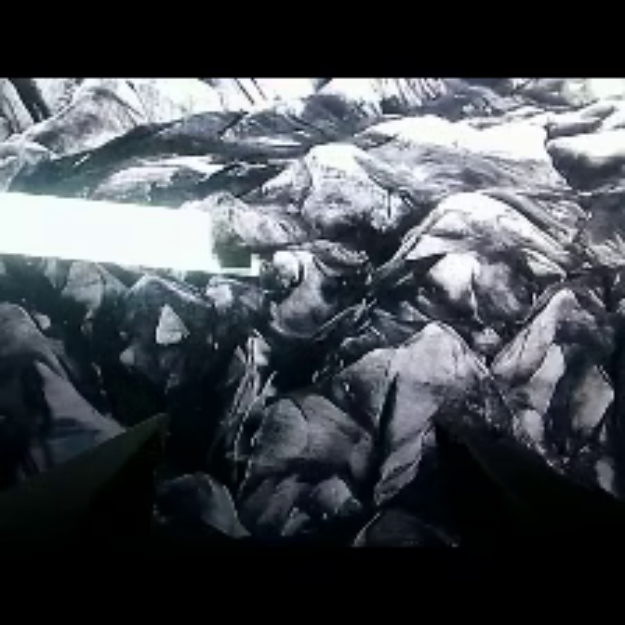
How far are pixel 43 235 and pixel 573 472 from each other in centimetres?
28.8

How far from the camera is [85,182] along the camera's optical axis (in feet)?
1.00

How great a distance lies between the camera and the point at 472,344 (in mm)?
325

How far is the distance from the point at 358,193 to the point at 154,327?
0.12 meters

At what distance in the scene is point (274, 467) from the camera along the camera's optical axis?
0.34 m

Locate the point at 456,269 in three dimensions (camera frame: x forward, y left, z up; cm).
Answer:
(31.5, -7.7, 2.6)

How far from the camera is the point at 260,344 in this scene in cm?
32.4

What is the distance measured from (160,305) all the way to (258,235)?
5.7cm

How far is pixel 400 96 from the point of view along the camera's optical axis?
29.4 cm

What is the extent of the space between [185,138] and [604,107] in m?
0.18

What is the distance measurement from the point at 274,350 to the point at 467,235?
0.345 feet

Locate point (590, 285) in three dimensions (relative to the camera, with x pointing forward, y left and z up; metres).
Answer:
(0.317, -0.141, 0.018)

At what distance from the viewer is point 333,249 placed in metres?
0.31

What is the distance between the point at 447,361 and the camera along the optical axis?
1.074ft

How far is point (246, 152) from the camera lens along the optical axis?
300 mm

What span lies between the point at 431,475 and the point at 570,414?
7.6cm

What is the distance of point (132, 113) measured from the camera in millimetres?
296

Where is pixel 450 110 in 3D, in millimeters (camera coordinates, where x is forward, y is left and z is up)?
(296, -70, 95)
